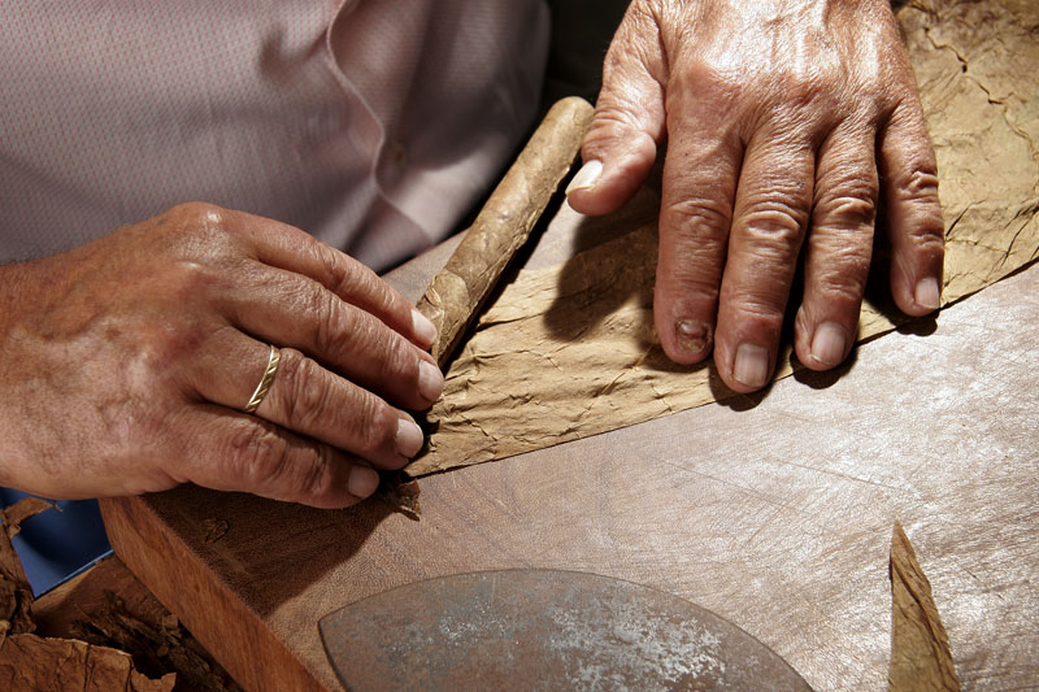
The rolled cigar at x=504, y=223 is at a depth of 16 in.
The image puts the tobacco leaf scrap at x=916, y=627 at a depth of 11 in.
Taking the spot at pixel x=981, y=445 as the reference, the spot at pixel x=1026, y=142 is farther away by 3 in.
